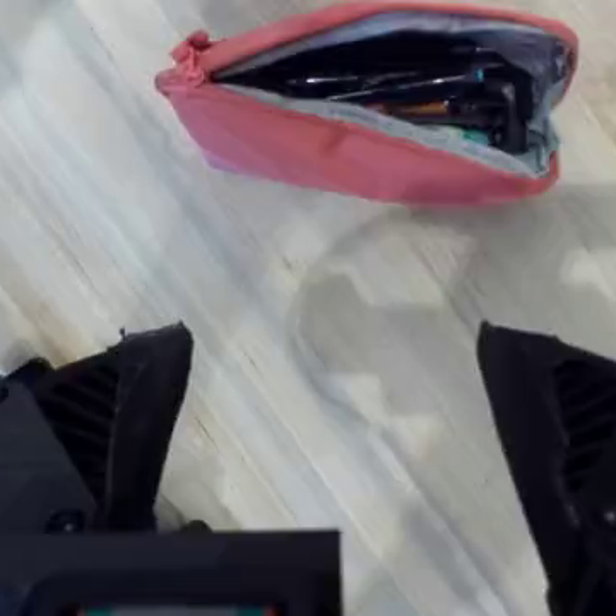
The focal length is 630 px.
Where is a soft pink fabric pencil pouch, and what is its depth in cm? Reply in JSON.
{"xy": [336, 146], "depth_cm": 33.0}
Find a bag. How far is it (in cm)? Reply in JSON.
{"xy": [307, 103], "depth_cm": 32.2}
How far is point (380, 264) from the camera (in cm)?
41.5
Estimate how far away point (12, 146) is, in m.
0.441
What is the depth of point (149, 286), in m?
0.445
